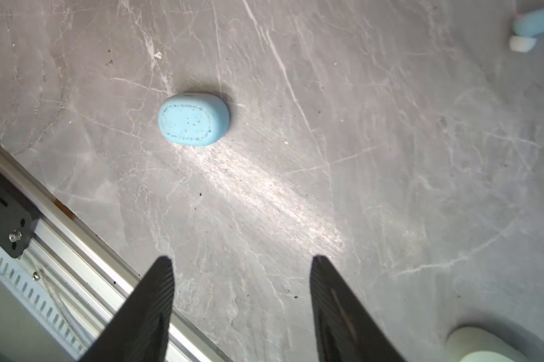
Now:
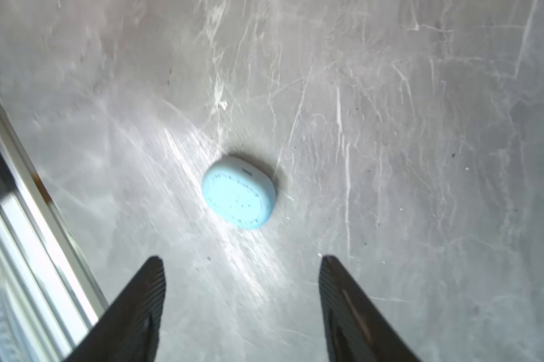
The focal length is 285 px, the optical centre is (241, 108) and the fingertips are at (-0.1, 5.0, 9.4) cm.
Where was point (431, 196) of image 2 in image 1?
[355, 37]
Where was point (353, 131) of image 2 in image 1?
[266, 17]
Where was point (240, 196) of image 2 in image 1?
[189, 117]
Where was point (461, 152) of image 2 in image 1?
out of view
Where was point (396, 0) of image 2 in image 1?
out of view
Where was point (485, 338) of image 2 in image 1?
[464, 144]
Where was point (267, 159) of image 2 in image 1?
[208, 81]
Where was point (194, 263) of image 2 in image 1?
[191, 204]
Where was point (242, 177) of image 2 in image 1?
[184, 100]
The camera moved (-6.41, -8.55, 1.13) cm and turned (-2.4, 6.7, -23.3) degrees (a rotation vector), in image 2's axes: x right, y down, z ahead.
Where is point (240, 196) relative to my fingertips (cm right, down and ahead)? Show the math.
In image 1: (189, 117)
Lens distortion: small
With the camera's turn undone = (189, 117) rotated by (2.4, -6.7, 23.3) degrees = (158, 77)
Parallax in y = 77 − 196 = -119 px
Pixels from centre = 77 − 108 = -31 px
Depth = (focal length × move down − pixels from centre × move ahead) / parallax = (285 × (-8.55) − (-31) × 1.13) / (-119) = (-2436.75 − (-35.03)) / (-119) = -2401.72 / (-119) = 20.2 cm
Right of the camera ≈ -0.1 cm
Down from the camera ≈ 5.9 cm
From the fingertips = (right, down, depth) − fingertips = (-0.1, 5.9, 20.2) − (-0.1, 5.0, 9.4) = (0.0, 0.9, 10.8) cm
Would the fingertips close on that exact spot? no
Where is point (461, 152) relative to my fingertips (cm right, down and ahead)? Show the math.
In image 1: out of view, so can't triangulate
Estimated depth ≈ 20.2 cm
Right of the camera ≈ 15.7 cm
Down from the camera ≈ 3.0 cm
From the fingertips = (right, down, depth) − fingertips = (15.7, 3.0, 20.2) − (-0.1, 5.0, 9.4) = (15.8, -2.0, 10.8) cm
Would the fingertips close on that exact spot? no
